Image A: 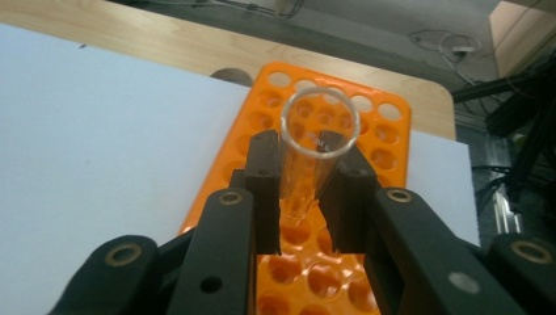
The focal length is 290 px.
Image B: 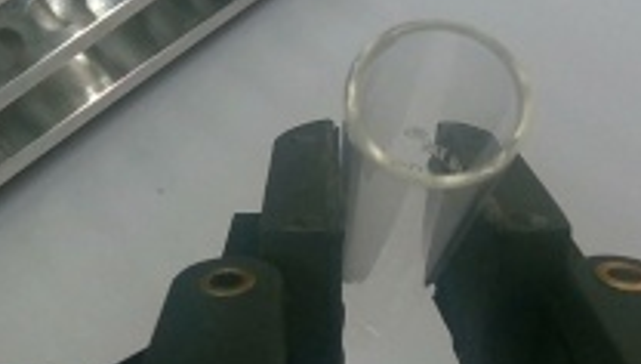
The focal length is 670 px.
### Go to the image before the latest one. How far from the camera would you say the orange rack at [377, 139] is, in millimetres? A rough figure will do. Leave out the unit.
204

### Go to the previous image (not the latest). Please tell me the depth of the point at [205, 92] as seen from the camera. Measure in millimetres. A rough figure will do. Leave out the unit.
277

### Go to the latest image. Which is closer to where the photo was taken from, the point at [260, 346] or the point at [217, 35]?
point at [260, 346]

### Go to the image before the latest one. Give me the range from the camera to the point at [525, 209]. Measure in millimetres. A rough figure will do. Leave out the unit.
1039

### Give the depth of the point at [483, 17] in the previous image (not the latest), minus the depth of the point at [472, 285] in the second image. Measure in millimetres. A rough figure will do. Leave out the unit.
1609

